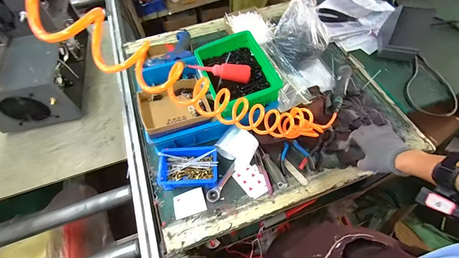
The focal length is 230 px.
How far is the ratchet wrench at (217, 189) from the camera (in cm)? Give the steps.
Opposite edges: (236, 160), (206, 196)
Physical span across the view ≈ 12.4 cm
Apparent span = √((236 - 206)² + (196 - 160)²) = 47 px
Depth = focal length × physical span / apparent span = 230 × 12.4 / 47 = 60.7 cm
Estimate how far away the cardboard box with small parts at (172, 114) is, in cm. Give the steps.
Opposite edges: (140, 116), (206, 98)
Physical span across the view ≈ 19.2 cm
Apparent span = √((206 - 140)² + (116 - 98)²) = 68 px
Depth = focal length × physical span / apparent span = 230 × 19.2 / 68 = 64.9 cm
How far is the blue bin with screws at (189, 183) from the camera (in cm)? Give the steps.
Opposite edges: (157, 169), (217, 169)
Physical span across the view ≈ 15.8 cm
Apparent span = 217 - 157 = 60 px
Depth = focal length × physical span / apparent span = 230 × 15.8 / 60 = 60.6 cm
